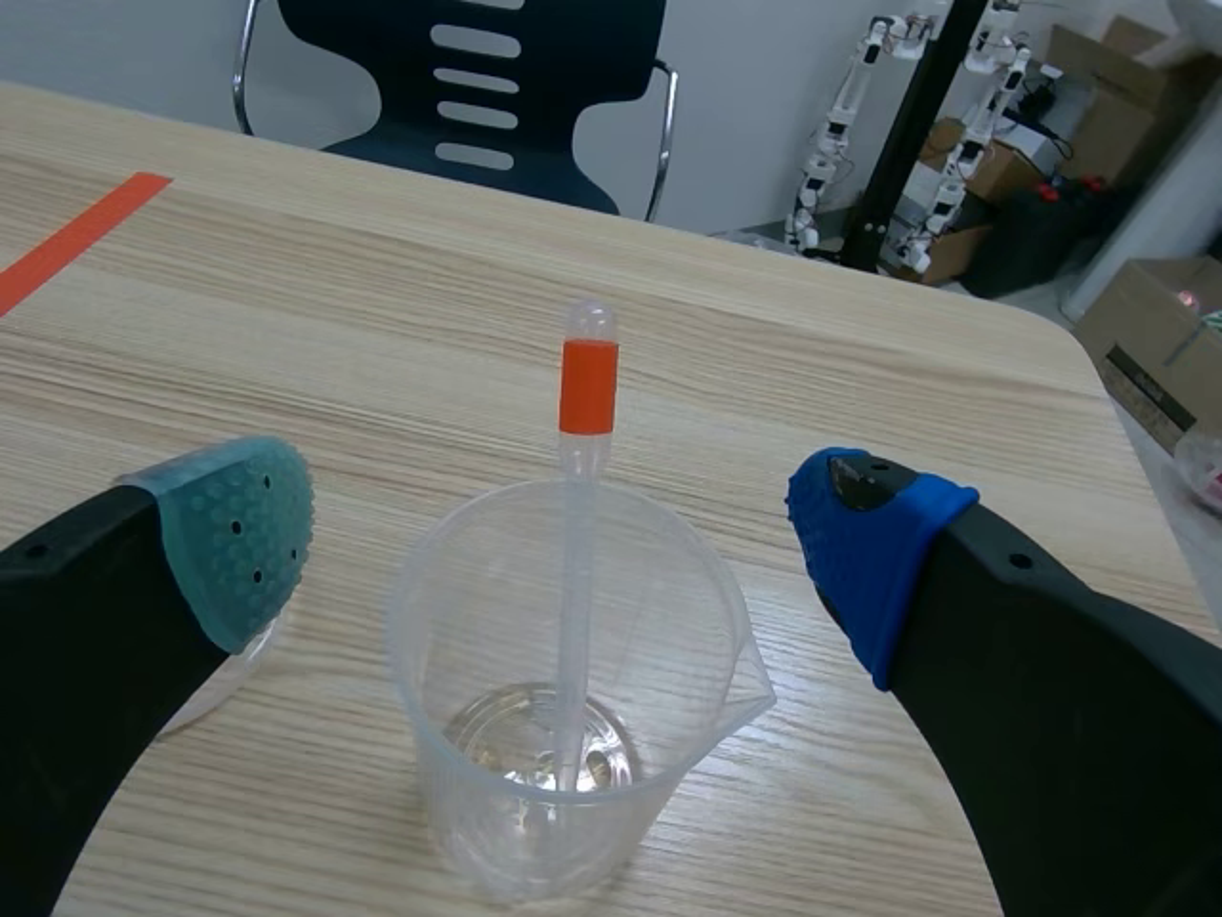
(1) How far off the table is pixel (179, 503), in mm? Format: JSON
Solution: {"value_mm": 152}
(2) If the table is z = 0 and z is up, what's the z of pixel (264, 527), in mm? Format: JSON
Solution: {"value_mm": 138}
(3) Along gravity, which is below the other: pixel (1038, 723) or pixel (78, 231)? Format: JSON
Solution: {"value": "pixel (78, 231)"}
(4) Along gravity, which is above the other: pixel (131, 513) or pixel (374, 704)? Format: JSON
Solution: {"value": "pixel (131, 513)"}
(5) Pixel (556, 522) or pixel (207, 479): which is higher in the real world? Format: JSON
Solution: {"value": "pixel (207, 479)"}
